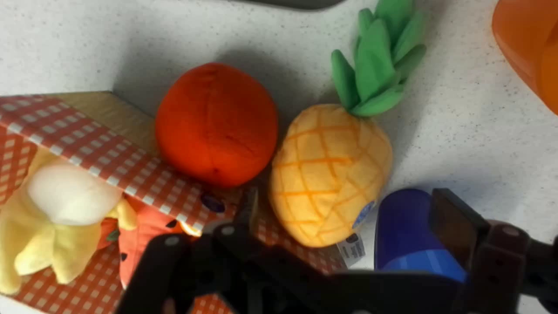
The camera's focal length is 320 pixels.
the round red toy fruit_width (centimeters):
7.7
d(the round red toy fruit at (216,124), the blue cup at (403,231)) (centimeters):
14.6
